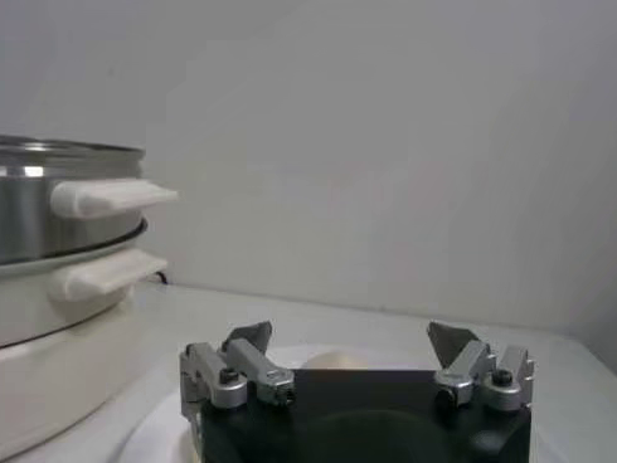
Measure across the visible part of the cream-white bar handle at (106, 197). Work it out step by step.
Physical size ~ 9.0 cm
Opposite edges: (50, 200), (177, 195)
Size in the image = sqrt((177 - 50)**2 + (200 - 195)**2) = 127 px
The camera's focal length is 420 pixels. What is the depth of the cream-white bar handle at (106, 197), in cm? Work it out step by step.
Depth = focal length * physical size / size in the image = 420 * 9.0 / 127 = 29.8 cm
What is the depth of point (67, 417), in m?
0.325
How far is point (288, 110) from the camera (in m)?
0.616
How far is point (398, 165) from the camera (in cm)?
59.8
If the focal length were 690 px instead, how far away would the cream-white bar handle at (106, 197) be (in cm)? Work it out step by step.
Depth = focal length * physical size / size in the image = 690 * 9.0 / 127 = 48.9 cm
